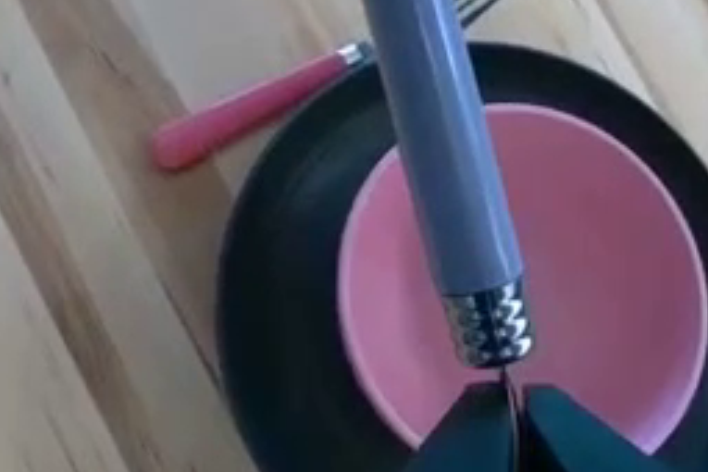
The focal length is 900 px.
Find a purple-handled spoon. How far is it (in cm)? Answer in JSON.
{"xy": [406, 18], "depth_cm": 10.6}
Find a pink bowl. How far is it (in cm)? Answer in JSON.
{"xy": [601, 267], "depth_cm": 39.3}
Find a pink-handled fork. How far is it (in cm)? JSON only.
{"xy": [259, 106], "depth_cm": 40.9}
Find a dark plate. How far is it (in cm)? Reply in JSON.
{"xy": [273, 295], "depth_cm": 38.6}
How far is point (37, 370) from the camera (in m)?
0.359
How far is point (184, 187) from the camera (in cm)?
39.5
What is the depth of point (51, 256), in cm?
37.2
